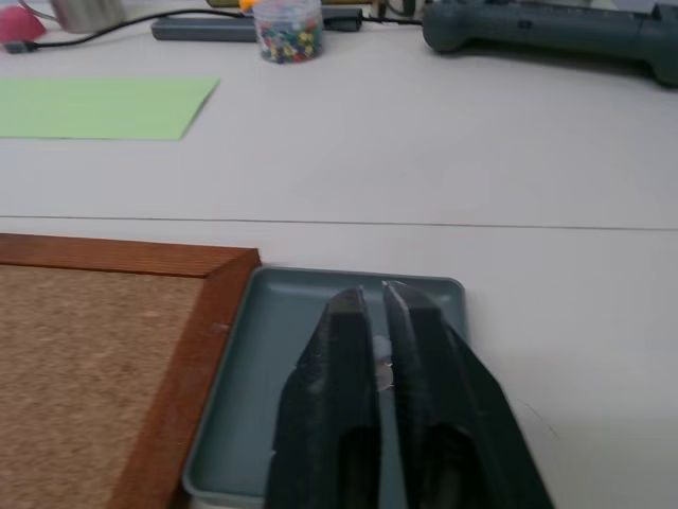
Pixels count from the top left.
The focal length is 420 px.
How far does pixel [623, 226] lie from the point of view of this shot?
[A] 0.06 meters
[B] 0.14 meters
[C] 0.21 meters
[D] 0.09 meters
Answer: C
Give the 3D distance separating pixel [413, 325] and pixel [147, 317].
[A] 0.13 meters
[B] 0.09 meters
Answer: A
So how far away from us is pixel [413, 325] in this picture?
[A] 0.04 meters
[B] 0.07 meters
Answer: B
Camera-wise, pixel [533, 411] or pixel [109, 312], which is closer?
[A] pixel [533, 411]
[B] pixel [109, 312]
Answer: A
Please verify whether the lens is less than 0.08 meters from pixel [110, 273].
[A] Yes
[B] No
Answer: B
Distance from camera to pixel [360, 296]: does it exceed 0.039 meters?
[A] No
[B] Yes
Answer: B
Pixel [147, 317] is how far from the camera?
[A] 0.25 meters
[B] 0.17 meters
Answer: B
